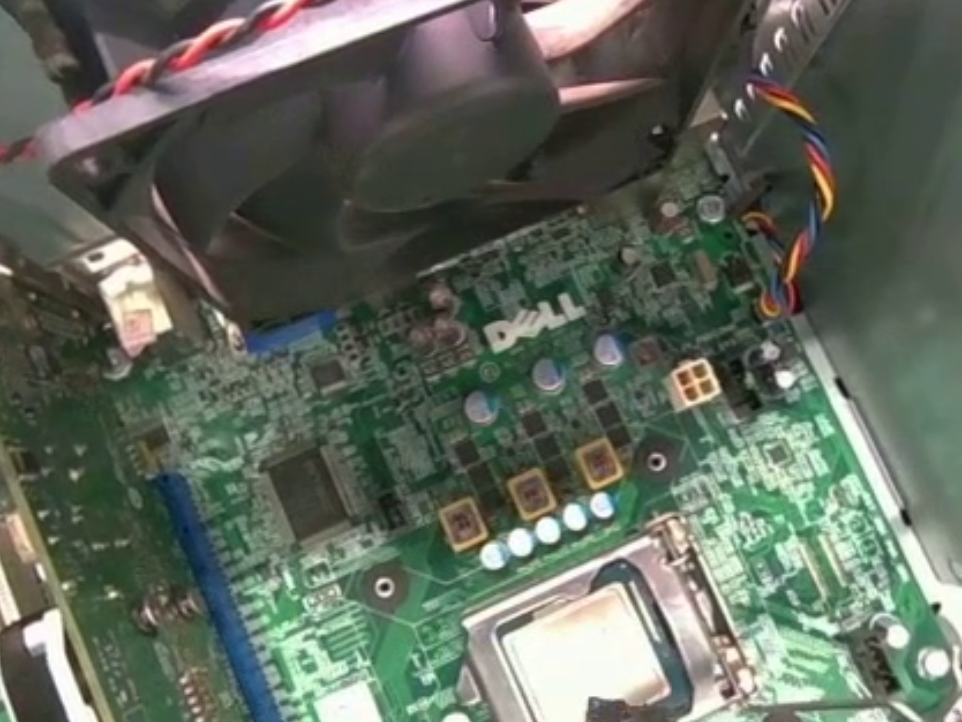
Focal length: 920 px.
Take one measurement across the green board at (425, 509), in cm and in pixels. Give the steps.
Real size ≈ 18.2 cm
Opposite edges: (56, 579), (839, 432)
Apparent size = √((839 - 56)² + (579 - 432)²) = 797 px
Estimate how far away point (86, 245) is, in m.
0.190
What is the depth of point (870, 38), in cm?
17.4
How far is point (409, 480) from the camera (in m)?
0.231
